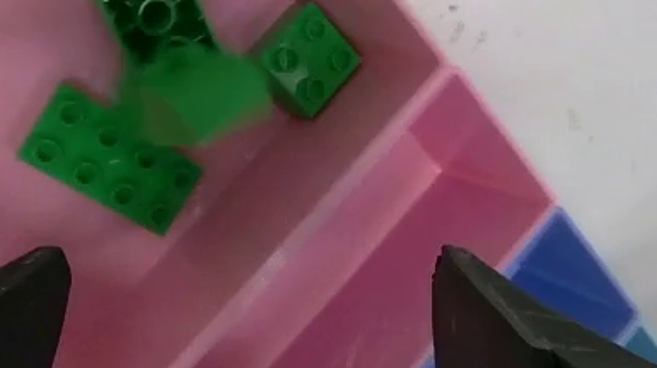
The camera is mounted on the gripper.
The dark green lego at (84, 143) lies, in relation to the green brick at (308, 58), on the left side of it in the image.
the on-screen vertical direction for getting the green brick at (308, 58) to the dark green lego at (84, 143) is down
